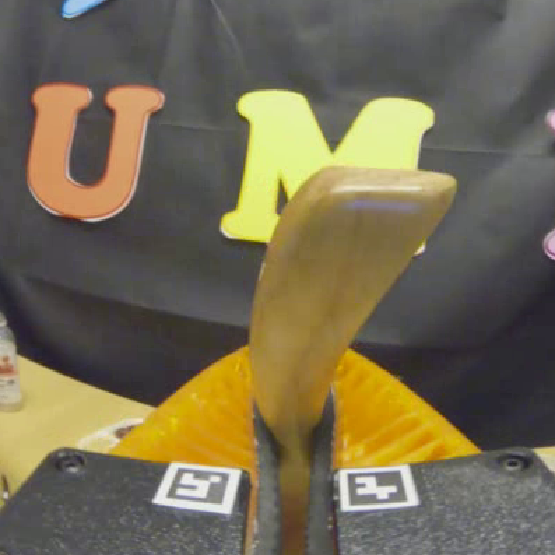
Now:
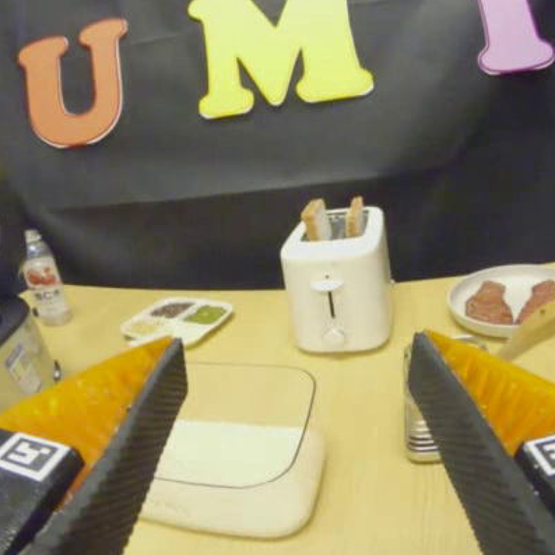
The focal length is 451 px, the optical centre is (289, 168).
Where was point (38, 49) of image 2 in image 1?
[57, 94]
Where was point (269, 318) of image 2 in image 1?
hidden
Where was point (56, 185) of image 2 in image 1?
[38, 252]
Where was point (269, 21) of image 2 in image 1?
[326, 144]
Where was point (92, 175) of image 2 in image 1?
[81, 255]
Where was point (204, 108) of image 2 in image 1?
[227, 225]
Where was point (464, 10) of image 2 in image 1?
[545, 182]
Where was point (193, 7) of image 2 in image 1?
[244, 102]
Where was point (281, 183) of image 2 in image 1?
hidden
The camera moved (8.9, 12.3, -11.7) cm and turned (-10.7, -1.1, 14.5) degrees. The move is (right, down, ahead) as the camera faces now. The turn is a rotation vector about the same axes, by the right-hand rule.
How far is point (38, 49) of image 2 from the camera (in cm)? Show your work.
In image 1: (57, 94)
Lens distortion: too large to triangulate
Depth ~ 92.8 cm
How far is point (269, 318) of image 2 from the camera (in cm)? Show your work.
In image 1: hidden, so can't triangulate
Depth ~ 65.4 cm
